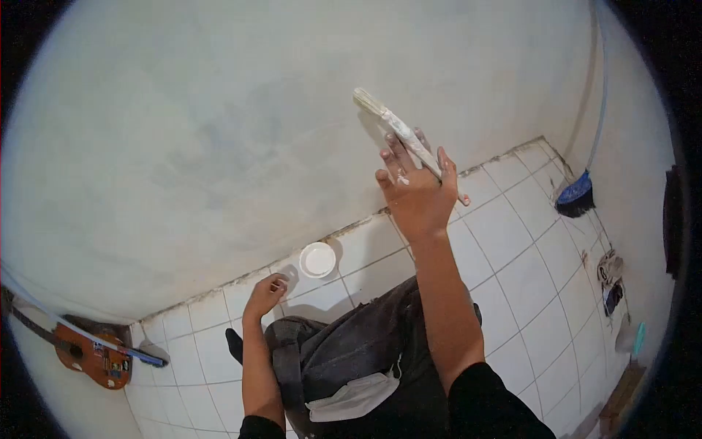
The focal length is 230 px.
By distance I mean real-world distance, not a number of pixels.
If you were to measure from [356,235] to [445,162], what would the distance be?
43.7 cm

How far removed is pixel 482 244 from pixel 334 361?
1.683 ft

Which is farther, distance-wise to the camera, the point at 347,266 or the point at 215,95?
the point at 347,266

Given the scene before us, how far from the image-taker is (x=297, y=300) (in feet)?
2.040

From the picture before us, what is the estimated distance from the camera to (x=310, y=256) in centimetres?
55.5

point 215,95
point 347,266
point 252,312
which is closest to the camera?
point 215,95

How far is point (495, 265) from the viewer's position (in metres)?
0.522

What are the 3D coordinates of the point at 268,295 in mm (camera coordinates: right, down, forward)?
(-165, 172, 490)

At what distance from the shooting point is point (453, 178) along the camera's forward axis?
254 millimetres

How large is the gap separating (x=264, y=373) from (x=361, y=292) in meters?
0.340

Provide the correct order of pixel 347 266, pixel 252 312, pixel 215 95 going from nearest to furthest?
pixel 215 95
pixel 252 312
pixel 347 266

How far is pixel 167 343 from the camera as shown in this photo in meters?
0.614

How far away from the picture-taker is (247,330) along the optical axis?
0.422m

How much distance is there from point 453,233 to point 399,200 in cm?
40.4

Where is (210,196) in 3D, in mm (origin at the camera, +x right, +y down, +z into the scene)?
(-221, -45, 343)

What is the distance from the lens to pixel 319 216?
56.3cm

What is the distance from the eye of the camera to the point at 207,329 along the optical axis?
622 mm

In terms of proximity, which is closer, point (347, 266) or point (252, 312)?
point (252, 312)

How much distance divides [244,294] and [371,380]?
0.482 metres

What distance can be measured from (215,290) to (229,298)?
76 mm

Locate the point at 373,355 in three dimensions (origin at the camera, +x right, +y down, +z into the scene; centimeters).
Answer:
(6.8, 25.7, 37.5)

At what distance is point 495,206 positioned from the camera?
597 millimetres
